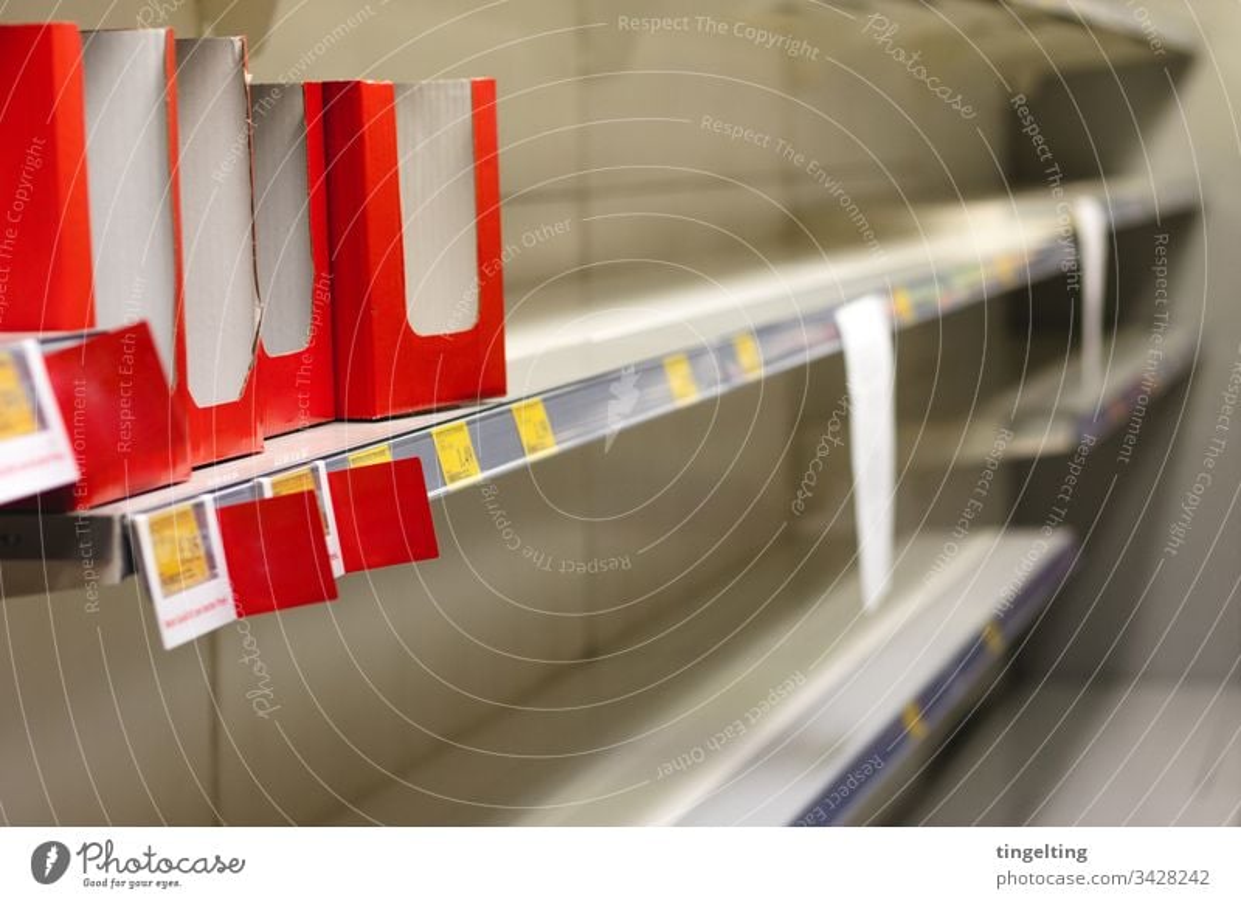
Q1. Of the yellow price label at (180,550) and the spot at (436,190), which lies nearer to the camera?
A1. It's the yellow price label at (180,550).

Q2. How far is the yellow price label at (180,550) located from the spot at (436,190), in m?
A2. I get 0.351 meters.

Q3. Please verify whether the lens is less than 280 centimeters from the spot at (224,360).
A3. yes

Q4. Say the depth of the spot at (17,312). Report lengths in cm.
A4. Approximately 112.9 centimeters.

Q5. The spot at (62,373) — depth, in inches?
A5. Approximately 42.8 inches.

